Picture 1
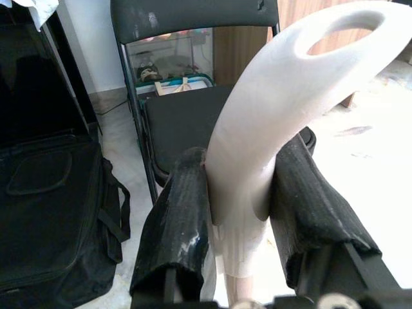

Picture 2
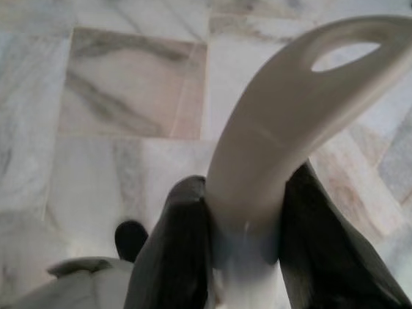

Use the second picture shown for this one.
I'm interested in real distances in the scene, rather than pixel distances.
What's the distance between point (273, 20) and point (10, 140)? It's about 716 millimetres.
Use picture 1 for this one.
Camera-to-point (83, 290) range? 689 millimetres from the camera.
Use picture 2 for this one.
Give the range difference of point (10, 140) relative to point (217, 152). 589 millimetres more distance.
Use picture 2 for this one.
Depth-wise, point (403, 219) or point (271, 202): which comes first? That would be point (271, 202).
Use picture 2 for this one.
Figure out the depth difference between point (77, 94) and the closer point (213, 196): By about 618 millimetres.
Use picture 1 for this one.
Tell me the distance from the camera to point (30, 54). Close to 806 millimetres.
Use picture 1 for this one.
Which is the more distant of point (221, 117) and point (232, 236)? Point (232, 236) is further away.
